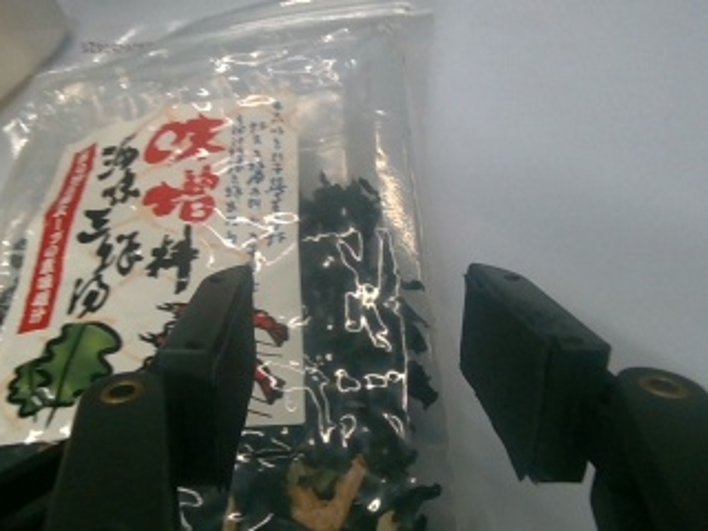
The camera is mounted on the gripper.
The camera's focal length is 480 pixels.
Input: Looking at this photo, is the point at <352, 417> or the point at <25, 144> farther from where the picture was taken?
Output: the point at <25, 144>
Input: How far apart, point to point, are the point at <352, 417> and the point at <627, 405>? No need to be exact. Spell it out.
Output: seven centimetres
Input: Between the point at <330, 237> and the point at <178, 215>, what's the distance? No need to be exact. Spell it out.
Output: five centimetres
Input: How much farther from the camera is the point at <178, 215> than the point at <627, 405>? No need to be exact. Spell it out.
Output: nine centimetres
Input: I need to know which of the point at <330, 237> and the point at <111, 173> is farther from the camera.
Output: the point at <111, 173>
Input: 5 centimetres — is the point at <359, 461> closer than that to the camera?
Output: no
